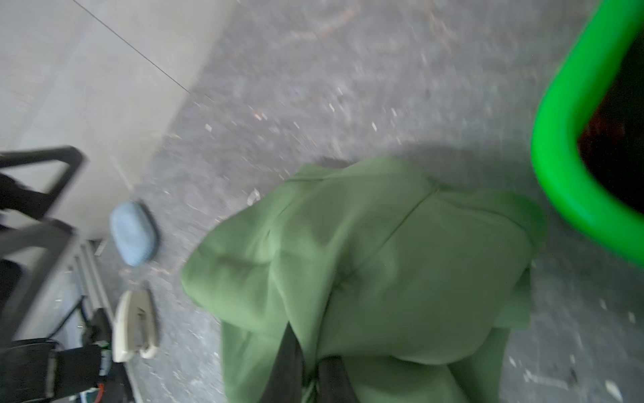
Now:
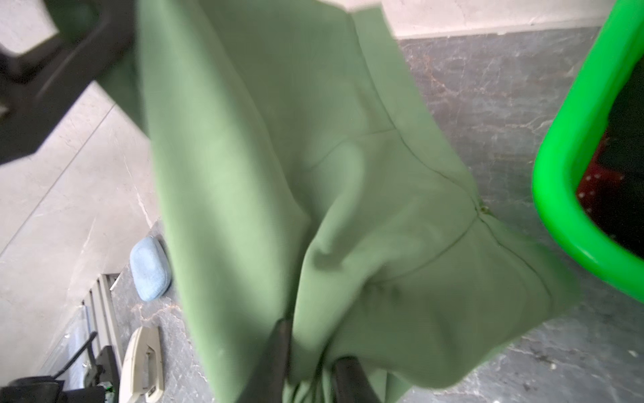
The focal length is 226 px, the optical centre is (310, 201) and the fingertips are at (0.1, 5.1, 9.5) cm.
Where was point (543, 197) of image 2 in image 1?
[541, 155]
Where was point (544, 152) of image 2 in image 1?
[547, 107]
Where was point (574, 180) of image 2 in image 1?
[576, 136]
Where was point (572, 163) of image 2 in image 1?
[575, 117]
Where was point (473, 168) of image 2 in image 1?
[468, 122]
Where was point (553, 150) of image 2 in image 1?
[556, 105]
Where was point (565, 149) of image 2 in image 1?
[569, 103]
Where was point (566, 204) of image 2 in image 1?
[567, 162]
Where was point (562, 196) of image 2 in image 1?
[563, 154]
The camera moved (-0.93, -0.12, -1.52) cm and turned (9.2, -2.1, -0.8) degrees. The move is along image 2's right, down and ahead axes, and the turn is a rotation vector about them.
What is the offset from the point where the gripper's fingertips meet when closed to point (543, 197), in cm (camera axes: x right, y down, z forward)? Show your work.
Match in image 1: (541, 155)
Lens distortion: small
With the camera's turn undone = (541, 155) rotated by (-9.2, 2.1, 0.8) degrees = (554, 194)
Parallax in x = 554 - 543 = 11 px
Pixels from centre = 554 - 310 = 244 px
Depth = (focal length * move right - pixels from centre * move ahead) / parallax = (226 * (-0.93) - 244 * (-1.52)) / 11 = (-210.18 - (-370.88)) / 11 = 160.7 / 11 = 14.6 cm
Right of the camera = (x - centre x) * depth / focal length = (543 - 310) * 14.6 / 226 = 15.1 cm
Down from the camera = (y - centre y) * depth / focal length = (197 - 201) * 14.6 / 226 = -0.3 cm
From the fingertips = (right, down, depth) - fingertips = (15.1, -0.3, 14.6) - (0.1, 5.1, 9.5) = (15.0, -5.4, 5.1) cm
Is that point where the fingertips would close? no
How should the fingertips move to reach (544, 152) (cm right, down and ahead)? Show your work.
Match in image 1: (547, 107)
Lens distortion: small
With the camera's turn undone = (547, 107) rotated by (-9.2, 2.1, 0.8) degrees = (553, 148)
Parallax in x = 553 - 544 = 9 px, too small to triangulate
Depth by eye: about 14.6 cm
Right of the camera: about 15.2 cm
Down from the camera: about -3.0 cm
From the fingertips = (right, down, depth) - fingertips = (15.2, -3.0, 14.6) - (0.1, 5.1, 9.5) = (15.1, -8.1, 5.1) cm
Is that point where the fingertips would close? no
